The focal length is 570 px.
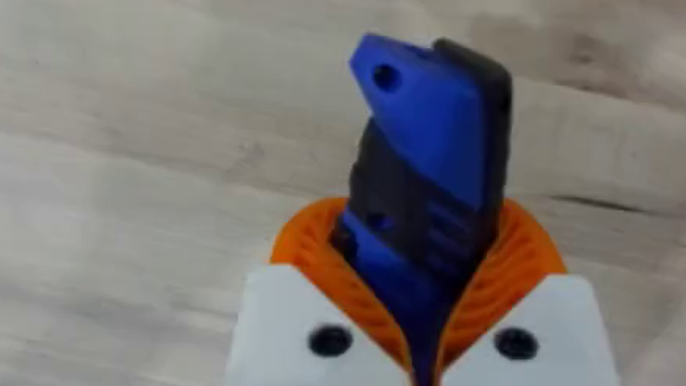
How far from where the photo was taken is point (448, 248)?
17.1 centimetres

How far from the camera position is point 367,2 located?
30.2 centimetres

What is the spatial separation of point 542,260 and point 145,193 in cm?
26.3

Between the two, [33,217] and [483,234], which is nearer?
[483,234]

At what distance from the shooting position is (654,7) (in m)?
0.28

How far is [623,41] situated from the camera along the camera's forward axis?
28.4cm

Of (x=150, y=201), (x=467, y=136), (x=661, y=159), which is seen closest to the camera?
(x=467, y=136)

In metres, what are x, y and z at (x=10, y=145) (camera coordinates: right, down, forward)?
(-0.196, -0.028, 0.362)

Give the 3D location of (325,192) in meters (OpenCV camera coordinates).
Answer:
(-0.009, 0.000, 0.336)

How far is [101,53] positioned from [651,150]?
0.31 meters

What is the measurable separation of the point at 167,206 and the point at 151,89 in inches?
2.73

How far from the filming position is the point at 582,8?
0.929 ft

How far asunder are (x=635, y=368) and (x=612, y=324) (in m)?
0.03

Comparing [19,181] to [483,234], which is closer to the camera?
[483,234]

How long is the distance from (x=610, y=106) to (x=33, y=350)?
393 mm

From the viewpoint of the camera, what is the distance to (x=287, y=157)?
334mm

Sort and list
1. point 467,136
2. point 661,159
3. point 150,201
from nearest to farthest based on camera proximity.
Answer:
1. point 467,136
2. point 661,159
3. point 150,201

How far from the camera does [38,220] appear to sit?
373 mm

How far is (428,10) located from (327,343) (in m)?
0.21

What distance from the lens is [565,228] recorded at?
31.7 cm

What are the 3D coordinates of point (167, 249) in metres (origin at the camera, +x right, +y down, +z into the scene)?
(-0.107, 0.035, 0.364)

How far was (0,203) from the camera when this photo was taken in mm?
374
